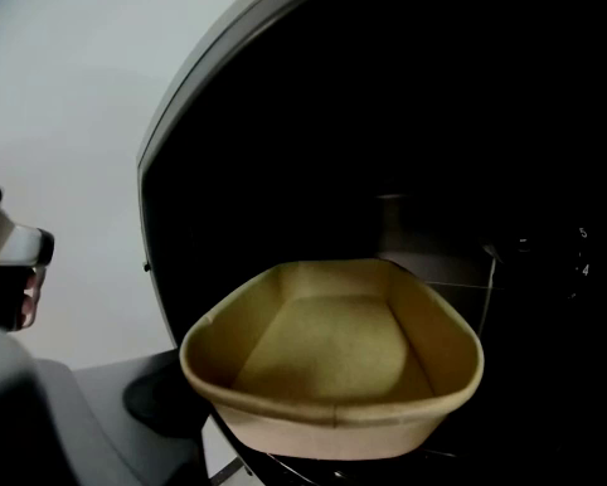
> camera to point x=378, y=290 distance pls
(Unit: meters) Number only.
0.162
> How much distance separates the camera from point x=369, y=270, in meters? Number only.
0.165
> Give me the range from the camera to point x=459, y=302. (Unit: meters) Number only.
0.236
> Depth to point x=331, y=282, please. (Unit: meters) Number only.
0.176
> For point x=387, y=265 and point x=460, y=285, which is farther from the camera?
point x=460, y=285
> Guess how far point x=345, y=277 is from the lens. (Unit: meters) Number only.
0.174
